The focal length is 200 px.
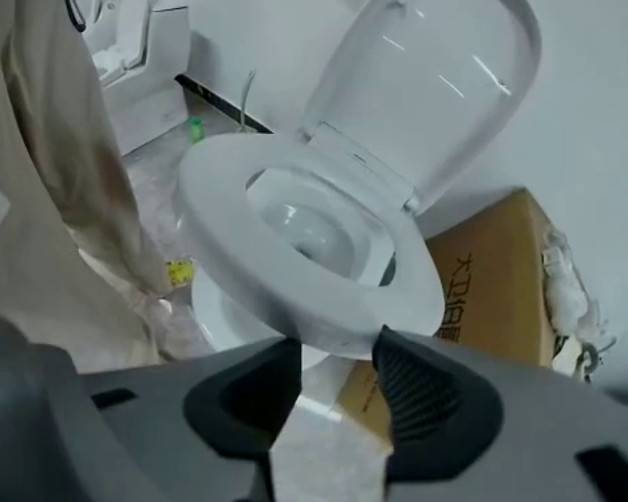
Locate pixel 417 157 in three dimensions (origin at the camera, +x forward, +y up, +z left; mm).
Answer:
(408, 223, -242)

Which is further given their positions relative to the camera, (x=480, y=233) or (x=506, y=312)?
(x=480, y=233)

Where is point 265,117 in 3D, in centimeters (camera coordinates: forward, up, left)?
(85.5, 64.1, 25.0)

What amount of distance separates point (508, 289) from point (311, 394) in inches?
28.30

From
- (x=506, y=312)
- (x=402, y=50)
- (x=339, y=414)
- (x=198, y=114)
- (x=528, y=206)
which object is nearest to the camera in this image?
(x=402, y=50)

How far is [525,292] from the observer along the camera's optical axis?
28.7 centimetres

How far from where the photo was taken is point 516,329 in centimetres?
26.8

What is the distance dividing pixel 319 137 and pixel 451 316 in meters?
0.582

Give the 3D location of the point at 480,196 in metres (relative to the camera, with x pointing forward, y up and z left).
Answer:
(0.557, 0.189, -0.589)

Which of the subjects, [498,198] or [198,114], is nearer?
[498,198]

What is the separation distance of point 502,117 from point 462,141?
0.101 m

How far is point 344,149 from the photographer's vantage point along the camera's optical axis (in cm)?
44.8

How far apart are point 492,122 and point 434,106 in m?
0.126

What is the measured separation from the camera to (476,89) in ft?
0.801

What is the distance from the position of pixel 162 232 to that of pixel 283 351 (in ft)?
2.860

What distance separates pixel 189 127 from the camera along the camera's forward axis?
35.47 inches

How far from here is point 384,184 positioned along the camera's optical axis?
1.498 feet

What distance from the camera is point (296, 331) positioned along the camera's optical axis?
10.0 cm

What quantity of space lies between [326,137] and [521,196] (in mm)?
627

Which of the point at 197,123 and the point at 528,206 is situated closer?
the point at 528,206

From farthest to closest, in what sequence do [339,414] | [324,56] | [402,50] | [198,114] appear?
[198,114] → [339,414] → [324,56] → [402,50]

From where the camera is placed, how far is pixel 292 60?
56.6 centimetres

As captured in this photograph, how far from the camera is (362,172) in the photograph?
450 mm
